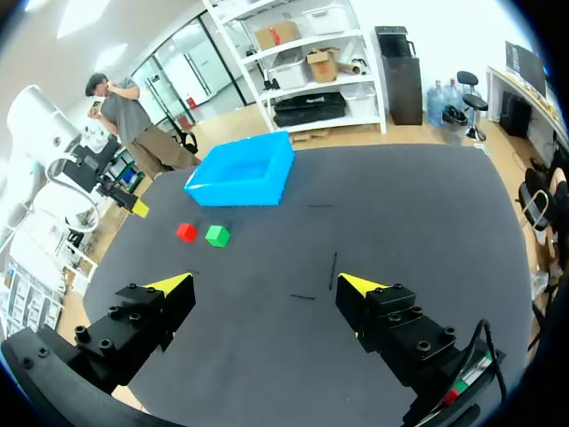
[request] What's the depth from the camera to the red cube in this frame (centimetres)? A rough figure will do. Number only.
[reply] 39
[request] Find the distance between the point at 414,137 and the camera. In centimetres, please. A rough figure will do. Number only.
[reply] 138
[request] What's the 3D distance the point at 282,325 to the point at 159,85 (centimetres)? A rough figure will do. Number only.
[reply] 418
